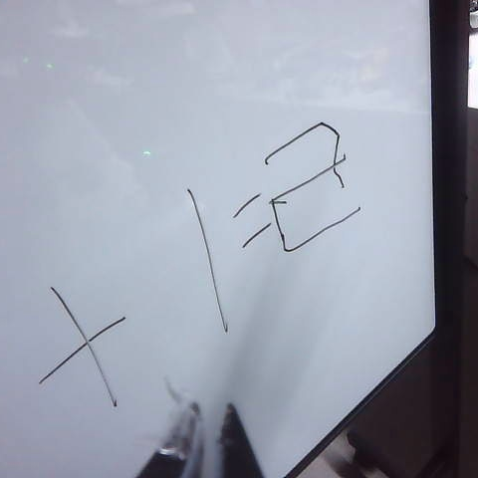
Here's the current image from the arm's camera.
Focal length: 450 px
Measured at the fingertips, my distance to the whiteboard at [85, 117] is 19.6 centimeters.
